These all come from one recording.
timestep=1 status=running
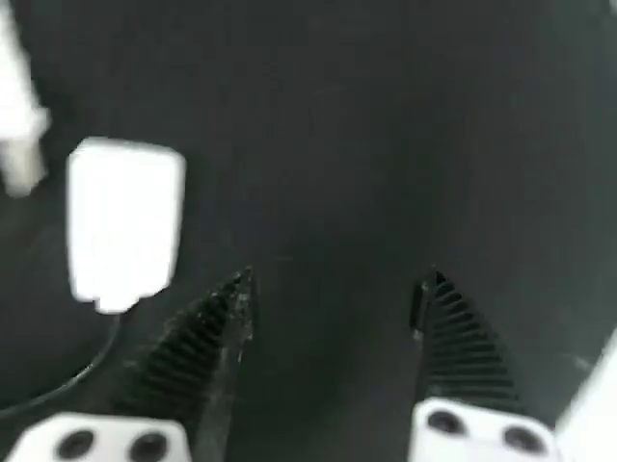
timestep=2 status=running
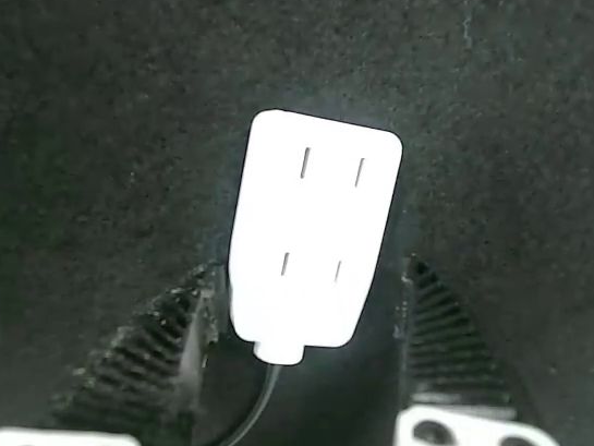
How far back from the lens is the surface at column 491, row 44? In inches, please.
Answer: 4.8
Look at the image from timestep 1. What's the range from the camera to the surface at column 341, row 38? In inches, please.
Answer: 6.9
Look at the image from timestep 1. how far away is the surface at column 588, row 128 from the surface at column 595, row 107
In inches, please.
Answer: 0.5
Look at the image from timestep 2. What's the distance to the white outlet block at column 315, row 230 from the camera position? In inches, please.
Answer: 4.3
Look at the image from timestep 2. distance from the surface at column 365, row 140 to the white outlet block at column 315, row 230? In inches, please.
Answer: 0.9
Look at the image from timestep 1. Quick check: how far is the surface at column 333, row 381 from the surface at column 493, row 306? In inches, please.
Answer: 4.3
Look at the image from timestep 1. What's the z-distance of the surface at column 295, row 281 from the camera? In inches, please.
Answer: 8.0
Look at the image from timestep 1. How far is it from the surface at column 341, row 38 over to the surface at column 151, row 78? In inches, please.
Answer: 3.0
